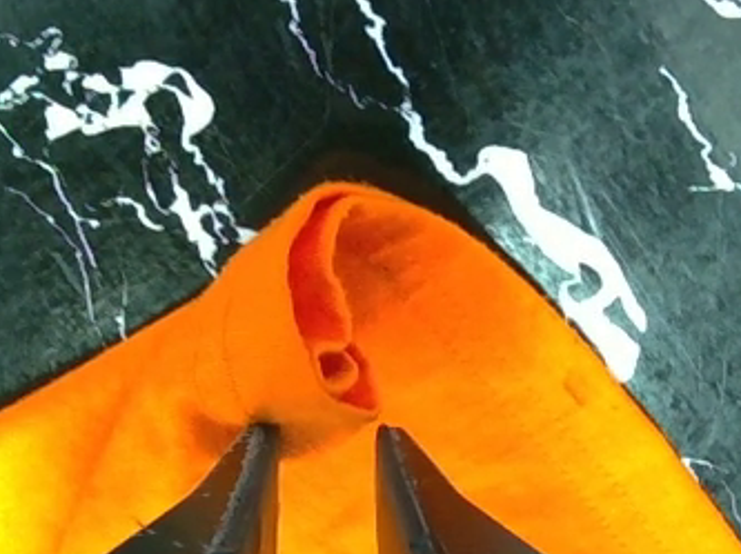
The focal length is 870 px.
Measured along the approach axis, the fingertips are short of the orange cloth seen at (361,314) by 2.8 cm.
